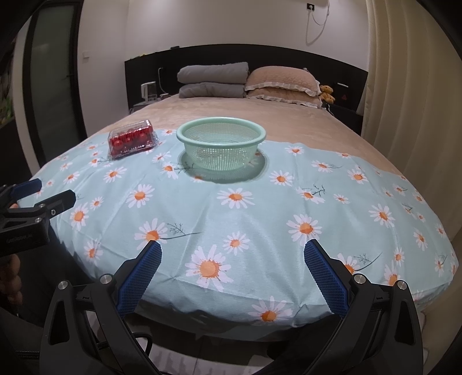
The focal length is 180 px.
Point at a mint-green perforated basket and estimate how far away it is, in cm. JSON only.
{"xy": [230, 133], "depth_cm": 49.1}
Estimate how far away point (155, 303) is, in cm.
20.0
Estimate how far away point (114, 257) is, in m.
0.23
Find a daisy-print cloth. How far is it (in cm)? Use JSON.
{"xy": [233, 275], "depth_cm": 21.6}
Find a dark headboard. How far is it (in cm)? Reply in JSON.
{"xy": [329, 71], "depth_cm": 136.0}
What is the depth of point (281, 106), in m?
1.10
